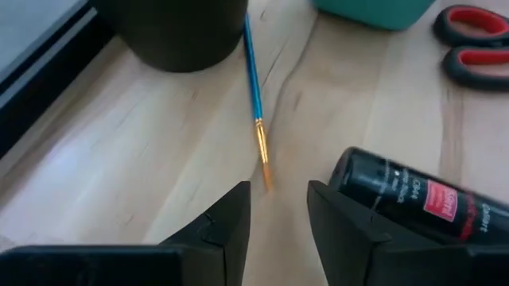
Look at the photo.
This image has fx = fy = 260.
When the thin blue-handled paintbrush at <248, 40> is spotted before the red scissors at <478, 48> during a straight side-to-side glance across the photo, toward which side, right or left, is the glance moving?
right
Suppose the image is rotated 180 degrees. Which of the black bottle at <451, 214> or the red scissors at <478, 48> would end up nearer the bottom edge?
the red scissors
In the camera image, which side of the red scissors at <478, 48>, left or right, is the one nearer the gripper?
left
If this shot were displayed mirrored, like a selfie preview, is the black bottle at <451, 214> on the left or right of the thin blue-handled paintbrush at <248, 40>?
left
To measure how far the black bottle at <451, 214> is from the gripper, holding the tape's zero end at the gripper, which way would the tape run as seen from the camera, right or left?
right
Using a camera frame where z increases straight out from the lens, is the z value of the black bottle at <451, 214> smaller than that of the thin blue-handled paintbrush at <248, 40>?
yes
